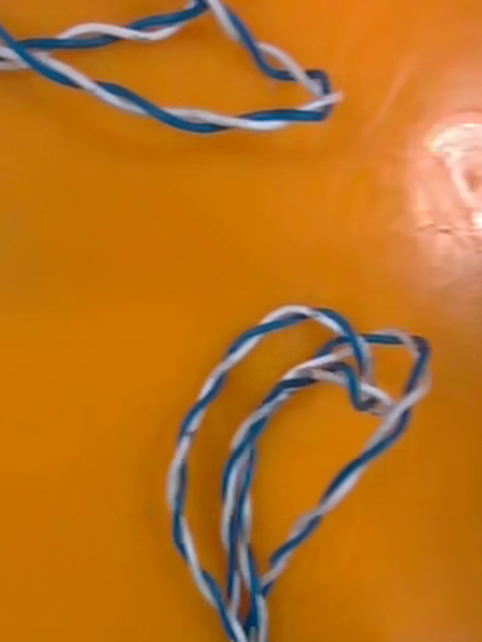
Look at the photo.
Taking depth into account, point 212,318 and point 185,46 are 0.034 meters apart.
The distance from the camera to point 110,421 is 0.093 meters.
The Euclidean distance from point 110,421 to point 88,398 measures 0.004 meters.
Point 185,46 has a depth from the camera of 0.090 meters.
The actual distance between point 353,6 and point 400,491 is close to 0.066 meters.
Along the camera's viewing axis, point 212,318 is 0.094 meters out.
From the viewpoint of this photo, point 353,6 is 0.094 meters away.
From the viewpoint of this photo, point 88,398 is 0.093 meters away.
